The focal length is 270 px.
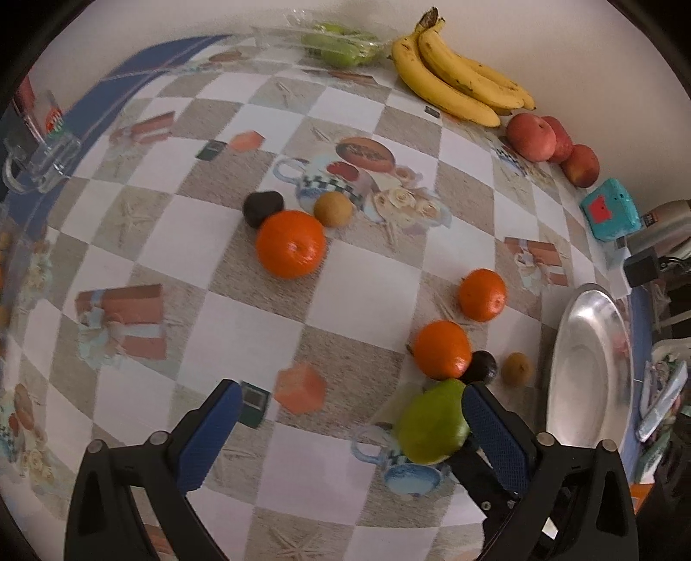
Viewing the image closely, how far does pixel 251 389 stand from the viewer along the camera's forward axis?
0.142 m

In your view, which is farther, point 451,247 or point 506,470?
point 451,247

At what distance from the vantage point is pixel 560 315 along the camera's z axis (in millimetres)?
207

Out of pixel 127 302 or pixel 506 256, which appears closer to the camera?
pixel 127 302

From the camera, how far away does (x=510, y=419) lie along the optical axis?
73mm

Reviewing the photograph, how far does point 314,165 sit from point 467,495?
284 millimetres

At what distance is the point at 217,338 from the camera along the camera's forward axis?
14.5 cm

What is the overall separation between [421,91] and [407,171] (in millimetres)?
149

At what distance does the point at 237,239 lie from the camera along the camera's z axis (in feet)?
0.534

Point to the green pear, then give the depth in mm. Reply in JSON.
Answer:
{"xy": [432, 421], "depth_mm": 125}

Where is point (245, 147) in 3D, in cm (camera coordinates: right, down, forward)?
(-8.8, -13.2, 18.3)

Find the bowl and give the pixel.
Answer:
(590, 367)

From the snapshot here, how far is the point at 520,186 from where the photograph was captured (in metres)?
0.241

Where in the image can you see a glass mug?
(38, 146)

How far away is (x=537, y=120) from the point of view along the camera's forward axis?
0.725 ft

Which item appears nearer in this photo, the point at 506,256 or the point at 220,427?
the point at 220,427

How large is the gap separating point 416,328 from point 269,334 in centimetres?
9.5

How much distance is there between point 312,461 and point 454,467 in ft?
0.272

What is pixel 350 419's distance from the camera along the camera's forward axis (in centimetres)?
14.8

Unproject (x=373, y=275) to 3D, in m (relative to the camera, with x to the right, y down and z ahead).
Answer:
(0.016, -0.019, 0.176)
